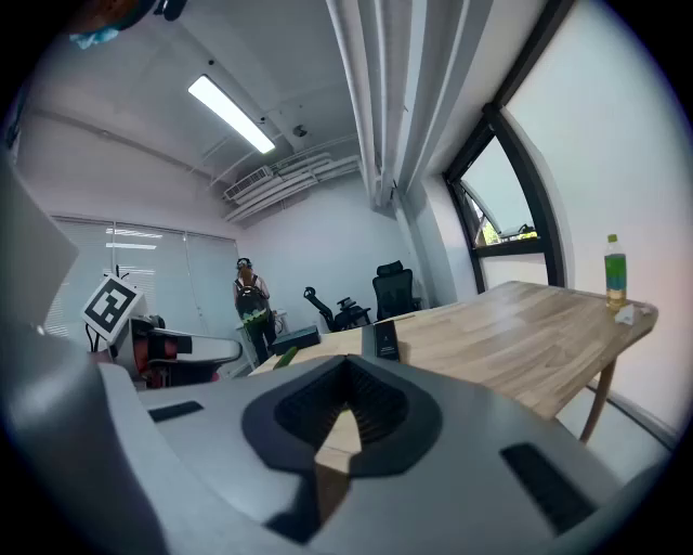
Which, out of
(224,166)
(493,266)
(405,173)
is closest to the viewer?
(493,266)

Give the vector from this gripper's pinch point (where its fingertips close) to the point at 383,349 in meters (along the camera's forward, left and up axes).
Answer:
(0.344, -0.119, -0.168)

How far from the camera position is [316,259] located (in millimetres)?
2788

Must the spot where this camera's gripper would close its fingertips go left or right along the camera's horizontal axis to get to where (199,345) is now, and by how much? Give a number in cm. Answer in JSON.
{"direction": "left", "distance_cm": 14.6}

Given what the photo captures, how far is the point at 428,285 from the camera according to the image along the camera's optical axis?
7.074 ft

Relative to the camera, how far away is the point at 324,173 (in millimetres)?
2385

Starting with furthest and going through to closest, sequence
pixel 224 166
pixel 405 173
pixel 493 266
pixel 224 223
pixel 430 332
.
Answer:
pixel 224 223, pixel 224 166, pixel 405 173, pixel 493 266, pixel 430 332

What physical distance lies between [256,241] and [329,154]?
6.940ft

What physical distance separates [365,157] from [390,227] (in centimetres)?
142.1

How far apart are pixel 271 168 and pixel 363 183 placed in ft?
5.237

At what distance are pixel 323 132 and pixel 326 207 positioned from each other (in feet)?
4.026

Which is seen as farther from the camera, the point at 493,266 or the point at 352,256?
the point at 352,256

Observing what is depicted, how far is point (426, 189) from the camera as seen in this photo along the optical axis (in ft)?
4.727

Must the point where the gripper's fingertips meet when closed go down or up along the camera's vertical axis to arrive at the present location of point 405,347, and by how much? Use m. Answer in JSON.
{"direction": "down", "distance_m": 0.194}

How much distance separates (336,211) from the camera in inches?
106.33

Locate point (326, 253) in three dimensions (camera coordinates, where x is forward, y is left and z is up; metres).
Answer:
(2.755, 0.331, 0.370)

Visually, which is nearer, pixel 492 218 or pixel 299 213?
pixel 492 218

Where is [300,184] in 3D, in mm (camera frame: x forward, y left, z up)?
(2454, 751, 1490)

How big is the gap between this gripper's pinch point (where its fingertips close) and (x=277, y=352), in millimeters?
794

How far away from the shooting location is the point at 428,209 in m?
1.560

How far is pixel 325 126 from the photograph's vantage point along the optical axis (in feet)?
6.320

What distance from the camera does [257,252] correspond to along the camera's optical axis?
9.846ft

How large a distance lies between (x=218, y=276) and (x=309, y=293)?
1632mm

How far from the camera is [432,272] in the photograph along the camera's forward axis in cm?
203.6

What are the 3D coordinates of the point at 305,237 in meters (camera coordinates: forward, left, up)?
(2.813, 0.709, 0.654)

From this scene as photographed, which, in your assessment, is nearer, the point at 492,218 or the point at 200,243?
the point at 492,218

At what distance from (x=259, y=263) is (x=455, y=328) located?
129.25 inches
